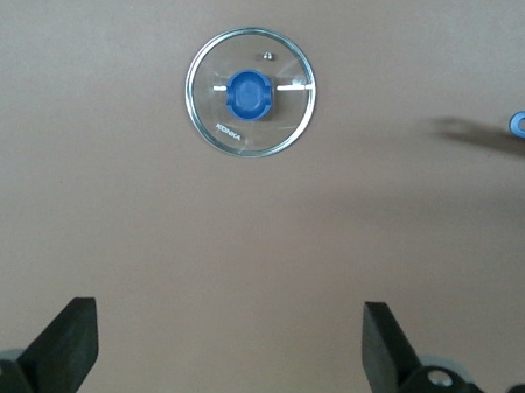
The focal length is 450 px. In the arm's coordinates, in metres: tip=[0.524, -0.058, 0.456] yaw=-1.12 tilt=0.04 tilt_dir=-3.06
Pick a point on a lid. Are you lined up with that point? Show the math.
Lid: at (251, 81)
Going straight down, the gripper lands at: (257, 159)
Gap right in the image ≈ -0.003 m
Gap up in the image ≈ 0.104 m
Image right, in the arm's axes = (cos(yaw), sin(yaw)) = (cos(-1.12), sin(-1.12)) = (0.436, -0.900)
Image up, in the arm's axes = (-sin(yaw), cos(yaw)) = (0.900, 0.436)
Move = gap right × image right + gap up × image up = -0.003 × (0.436, -0.900) + 0.104 × (0.900, 0.436) = (0.092, 0.048) m
Target = tip + move = (0.524, -0.058) + (0.092, 0.048) = (0.616, -0.010) m
Length of the move = √(0.092² + 0.048²) = 0.104 m
Lined up (within 0.02 m)? 0.104 ≥ 0.02, so no
